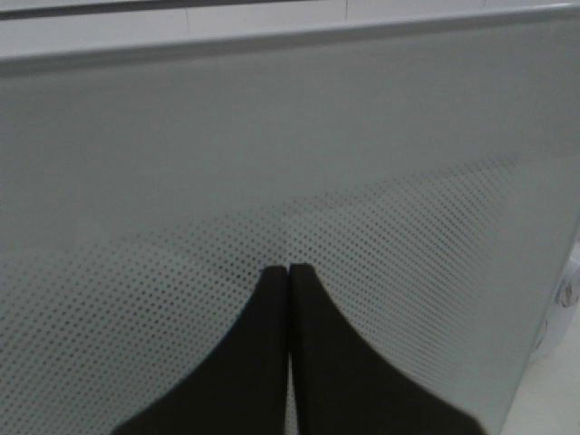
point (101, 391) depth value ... 12.1 centimetres
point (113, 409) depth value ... 12.5 centimetres
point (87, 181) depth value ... 10.0 centimetres
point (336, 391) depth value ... 6.5 centimetres
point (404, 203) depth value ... 13.4 centimetres
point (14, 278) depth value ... 10.2 centimetres
